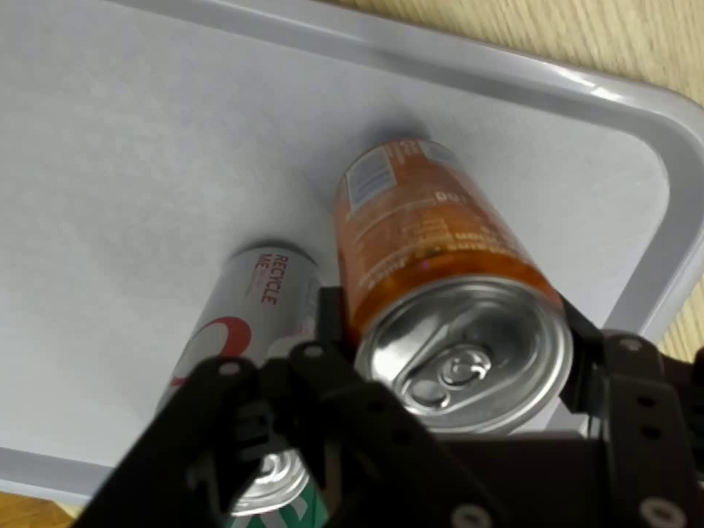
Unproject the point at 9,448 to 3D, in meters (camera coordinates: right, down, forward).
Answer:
(-0.209, 0.112, 0.322)

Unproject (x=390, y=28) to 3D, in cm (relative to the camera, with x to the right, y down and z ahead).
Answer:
(1.4, -8.6, 19.5)

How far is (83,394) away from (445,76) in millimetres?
257

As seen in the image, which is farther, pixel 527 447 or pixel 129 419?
pixel 129 419

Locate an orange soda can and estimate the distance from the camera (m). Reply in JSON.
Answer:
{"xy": [413, 228], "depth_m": 0.147}

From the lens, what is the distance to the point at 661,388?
99mm

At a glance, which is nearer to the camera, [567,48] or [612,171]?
[567,48]

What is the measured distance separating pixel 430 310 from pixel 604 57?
15.1 centimetres

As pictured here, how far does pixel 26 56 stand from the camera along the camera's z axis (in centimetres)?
21.4

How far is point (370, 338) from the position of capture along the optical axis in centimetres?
13.3

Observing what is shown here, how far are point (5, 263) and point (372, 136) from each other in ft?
0.627

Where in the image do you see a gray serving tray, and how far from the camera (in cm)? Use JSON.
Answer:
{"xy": [48, 184], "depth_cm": 24.1}

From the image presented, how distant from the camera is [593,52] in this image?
0.216 m

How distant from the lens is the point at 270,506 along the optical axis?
18.6cm

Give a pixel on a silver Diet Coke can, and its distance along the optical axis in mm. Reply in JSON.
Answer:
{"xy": [262, 301], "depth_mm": 210}

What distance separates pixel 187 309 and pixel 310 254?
0.072 m

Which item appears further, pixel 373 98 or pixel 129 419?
pixel 129 419

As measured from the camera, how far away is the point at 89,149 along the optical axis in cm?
23.2

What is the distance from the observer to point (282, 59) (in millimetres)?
214

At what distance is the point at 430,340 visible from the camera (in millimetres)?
136
